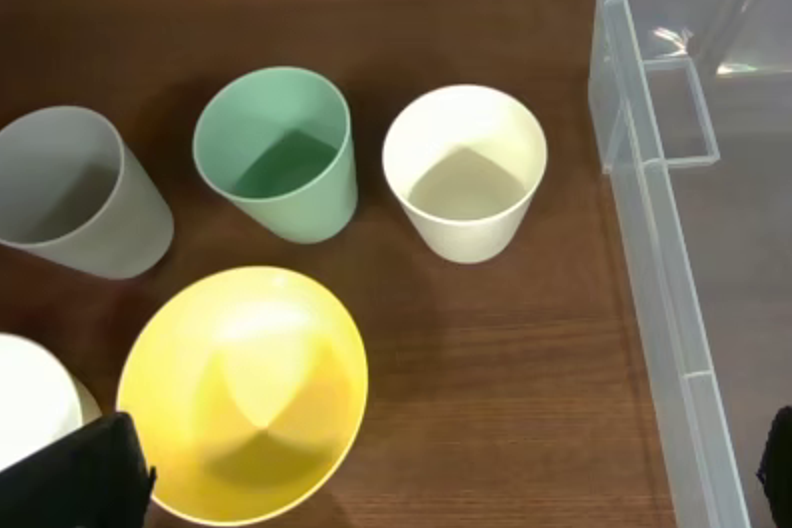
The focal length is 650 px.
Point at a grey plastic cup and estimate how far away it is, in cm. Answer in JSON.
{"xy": [67, 205], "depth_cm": 36.0}
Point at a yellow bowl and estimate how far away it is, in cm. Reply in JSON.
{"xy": [245, 373], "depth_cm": 35.1}
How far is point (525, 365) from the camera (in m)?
0.352
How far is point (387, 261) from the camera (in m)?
0.379
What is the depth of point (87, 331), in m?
0.367
